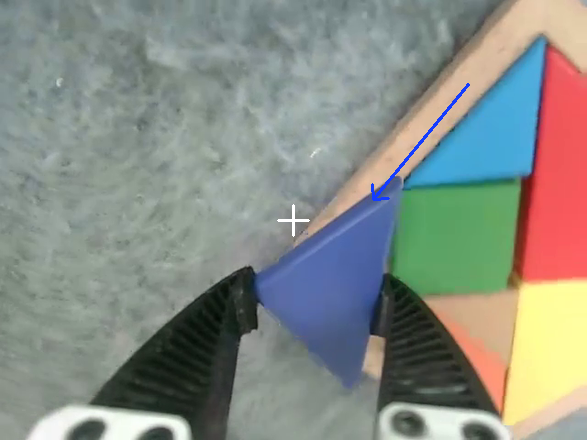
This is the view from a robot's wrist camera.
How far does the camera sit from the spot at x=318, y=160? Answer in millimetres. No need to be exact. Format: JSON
{"answer_mm": 134}

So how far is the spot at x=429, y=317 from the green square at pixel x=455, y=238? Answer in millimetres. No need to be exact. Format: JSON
{"answer_mm": 36}

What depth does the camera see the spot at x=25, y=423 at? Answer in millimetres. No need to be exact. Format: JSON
{"answer_mm": 208}

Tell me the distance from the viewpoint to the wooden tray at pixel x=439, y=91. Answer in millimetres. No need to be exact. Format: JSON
{"answer_mm": 113}

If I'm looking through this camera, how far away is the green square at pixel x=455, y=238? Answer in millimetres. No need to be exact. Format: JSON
{"answer_mm": 131}

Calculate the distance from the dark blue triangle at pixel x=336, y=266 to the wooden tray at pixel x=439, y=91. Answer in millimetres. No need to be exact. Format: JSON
{"answer_mm": 55}

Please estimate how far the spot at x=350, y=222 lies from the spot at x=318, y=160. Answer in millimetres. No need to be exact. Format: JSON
{"answer_mm": 32}

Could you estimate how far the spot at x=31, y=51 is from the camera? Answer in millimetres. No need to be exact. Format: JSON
{"answer_mm": 124}

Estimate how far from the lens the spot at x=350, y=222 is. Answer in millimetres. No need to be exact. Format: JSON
{"answer_mm": 109}

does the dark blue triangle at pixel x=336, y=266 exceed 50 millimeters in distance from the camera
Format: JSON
{"answer": true}

